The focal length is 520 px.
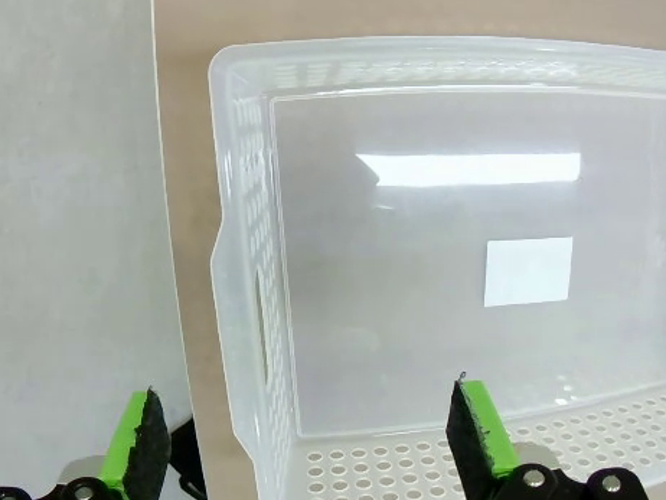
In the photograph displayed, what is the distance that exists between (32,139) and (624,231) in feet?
3.930

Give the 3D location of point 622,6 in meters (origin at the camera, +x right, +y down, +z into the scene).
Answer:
(0.158, -0.130, 0.230)

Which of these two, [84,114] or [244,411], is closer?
[244,411]

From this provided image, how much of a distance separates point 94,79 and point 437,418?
3.507ft

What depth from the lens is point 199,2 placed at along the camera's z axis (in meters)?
0.219

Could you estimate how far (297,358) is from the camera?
26.8 cm

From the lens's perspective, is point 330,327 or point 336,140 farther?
point 330,327

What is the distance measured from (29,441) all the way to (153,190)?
85.4cm

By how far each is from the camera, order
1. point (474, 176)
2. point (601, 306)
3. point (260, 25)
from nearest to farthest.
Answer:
1. point (260, 25)
2. point (474, 176)
3. point (601, 306)

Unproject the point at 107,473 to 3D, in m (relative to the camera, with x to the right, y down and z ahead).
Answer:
(-0.060, 0.060, 0.122)

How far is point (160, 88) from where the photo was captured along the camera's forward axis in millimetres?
228

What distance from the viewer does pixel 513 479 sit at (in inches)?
4.72

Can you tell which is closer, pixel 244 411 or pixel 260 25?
pixel 244 411

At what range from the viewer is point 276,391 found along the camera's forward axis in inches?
9.12

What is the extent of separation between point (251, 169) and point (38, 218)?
3.704 ft

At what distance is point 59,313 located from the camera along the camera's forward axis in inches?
46.25

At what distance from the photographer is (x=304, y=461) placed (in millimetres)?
266

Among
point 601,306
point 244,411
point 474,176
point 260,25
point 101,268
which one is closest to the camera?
point 244,411

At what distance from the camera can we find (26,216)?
1.105 m

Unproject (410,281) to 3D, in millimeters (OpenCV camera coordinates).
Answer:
(39, 16, 261)

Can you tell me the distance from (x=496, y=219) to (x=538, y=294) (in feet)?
0.164

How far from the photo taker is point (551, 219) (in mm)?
258

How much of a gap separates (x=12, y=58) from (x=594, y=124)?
4.011ft
